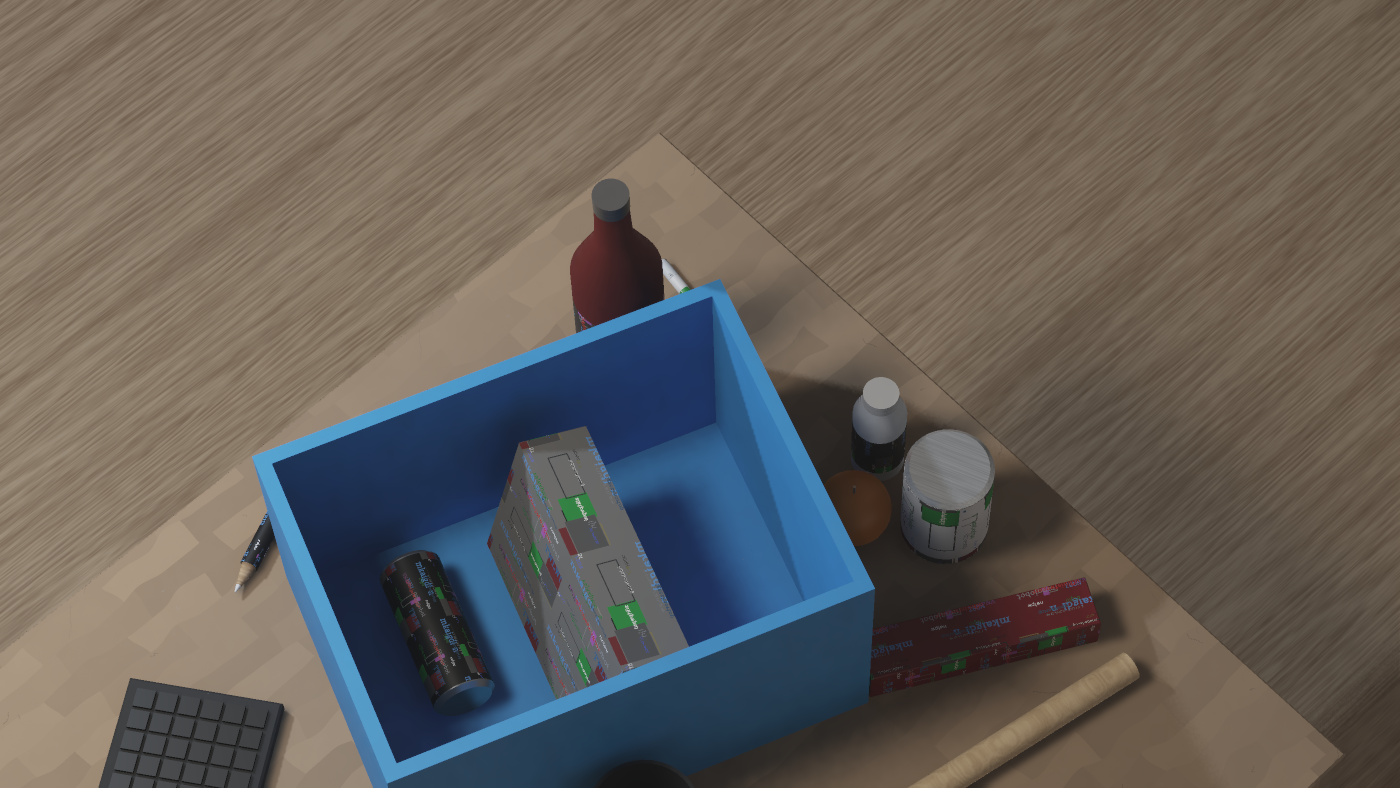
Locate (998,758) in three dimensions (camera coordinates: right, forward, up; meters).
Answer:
(0.241, 2.822, -0.294)

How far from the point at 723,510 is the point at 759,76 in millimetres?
1410

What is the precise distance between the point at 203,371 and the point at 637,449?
124.0cm

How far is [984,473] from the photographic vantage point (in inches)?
112.03

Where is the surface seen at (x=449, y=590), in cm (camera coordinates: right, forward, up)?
(-20.6, 287.7, -16.2)

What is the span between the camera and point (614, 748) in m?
2.732

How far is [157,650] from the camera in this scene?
9.530ft

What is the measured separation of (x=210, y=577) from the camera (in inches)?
115.58

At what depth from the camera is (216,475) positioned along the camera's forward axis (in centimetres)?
402.9

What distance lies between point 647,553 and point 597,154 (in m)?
1.361

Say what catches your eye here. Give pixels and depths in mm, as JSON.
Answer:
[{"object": "battery", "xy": [674, 277], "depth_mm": 3054}, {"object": "box", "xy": [982, 636], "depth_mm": 2857}]

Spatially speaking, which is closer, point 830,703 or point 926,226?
point 830,703

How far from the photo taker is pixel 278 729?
2865 mm

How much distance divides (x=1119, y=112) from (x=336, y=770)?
5.686 feet

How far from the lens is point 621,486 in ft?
9.731

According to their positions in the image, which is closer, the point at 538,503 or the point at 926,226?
the point at 538,503

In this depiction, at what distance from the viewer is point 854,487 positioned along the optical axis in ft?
9.474
